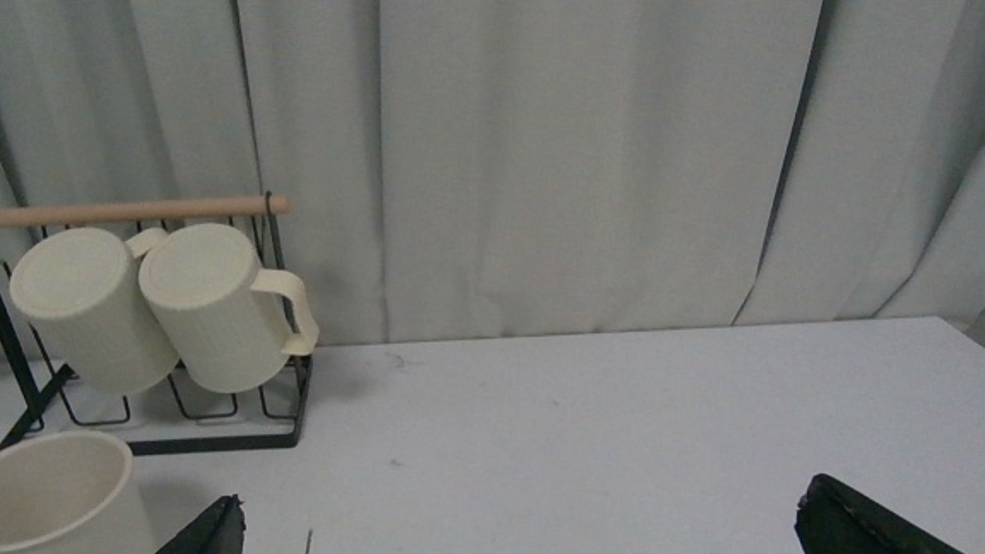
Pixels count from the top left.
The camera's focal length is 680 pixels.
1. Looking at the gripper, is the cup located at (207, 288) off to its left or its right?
Left.
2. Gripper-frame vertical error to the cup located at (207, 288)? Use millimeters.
Down 110 millimeters.
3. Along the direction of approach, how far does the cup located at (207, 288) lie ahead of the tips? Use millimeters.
308 millimeters.
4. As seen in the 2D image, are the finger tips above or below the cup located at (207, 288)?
Below.
